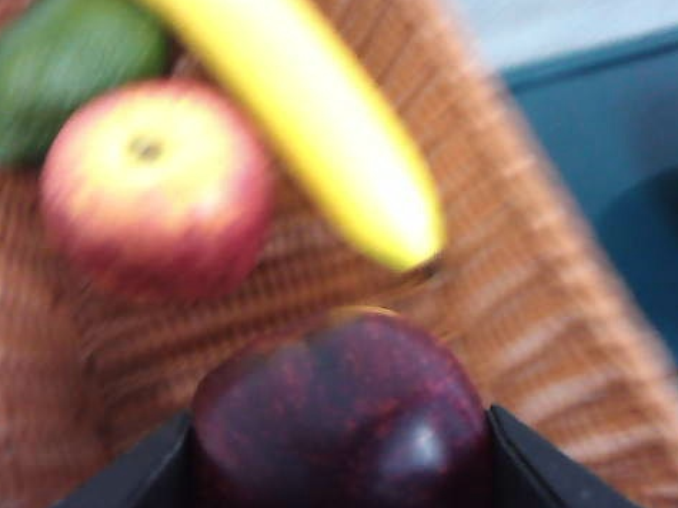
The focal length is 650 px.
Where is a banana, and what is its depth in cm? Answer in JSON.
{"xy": [291, 87], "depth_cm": 22.2}
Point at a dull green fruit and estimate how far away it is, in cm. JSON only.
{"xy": [60, 63], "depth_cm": 21.4}
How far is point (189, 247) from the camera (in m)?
0.19
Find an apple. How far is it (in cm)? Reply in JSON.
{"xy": [154, 186], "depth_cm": 18.2}
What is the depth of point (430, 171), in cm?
24.7
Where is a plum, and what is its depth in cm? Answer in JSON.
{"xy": [341, 478], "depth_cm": 9.3}
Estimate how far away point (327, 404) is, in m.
0.10
